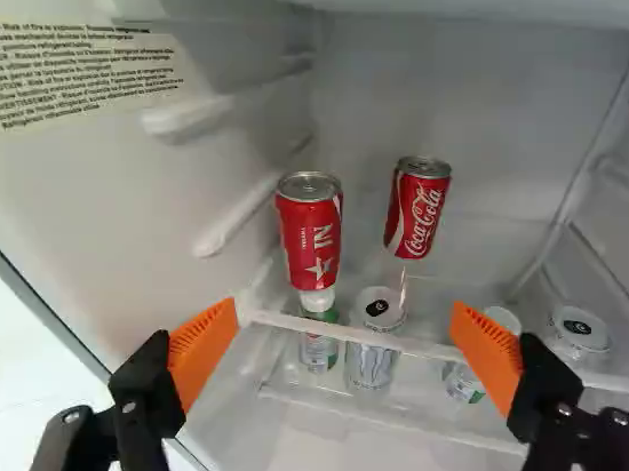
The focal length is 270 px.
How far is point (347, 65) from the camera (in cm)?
34.7
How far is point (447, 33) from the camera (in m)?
0.31
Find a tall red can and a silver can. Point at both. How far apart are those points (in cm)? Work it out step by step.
Tall red can: at (420, 183), depth ≈ 26.0 cm
Silver can: at (376, 311), depth ≈ 27.8 cm
Offset across the image ≈ 13.3 cm
Depth offset = 27.8 - 26.0 = 1.8 cm
Distance = √(offset across the image² + depth offset²) = √(13.3² + 1.8²) = 13.4 cm
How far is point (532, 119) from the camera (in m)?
0.34
